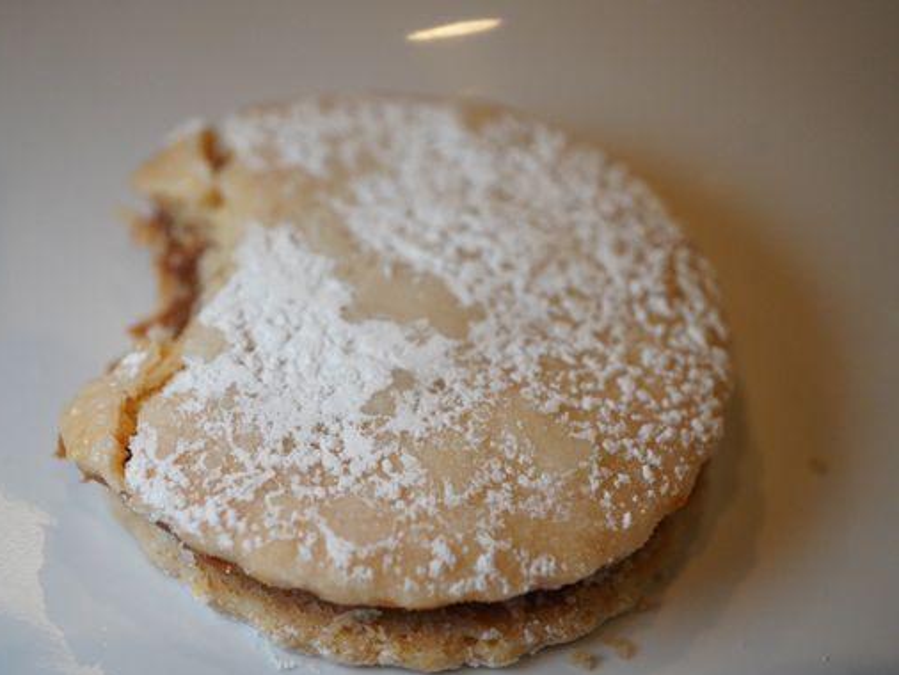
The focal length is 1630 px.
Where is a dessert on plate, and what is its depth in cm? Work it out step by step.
Pixel: (407, 379)
Edges: (135, 341), (716, 421)
Apparent span = sqrt((716 - 135)^2 + (421 - 341)^2) = 586 px
True span: about 6.2 cm
Distance = focal length * true span / apparent span = 1630 * 6.2 / 586 = 17.2 cm
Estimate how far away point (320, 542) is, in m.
0.158
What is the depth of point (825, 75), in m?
0.222
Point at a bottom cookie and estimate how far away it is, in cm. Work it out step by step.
Pixel: (409, 627)
Edges: (143, 547), (633, 606)
Apparent span = sqrt((633 - 143)^2 + (606 - 547)^2) = 494 px
True span: about 5.0 cm
Distance = focal length * true span / apparent span = 1630 * 5.0 / 494 = 16.5 cm
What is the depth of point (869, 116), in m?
0.219
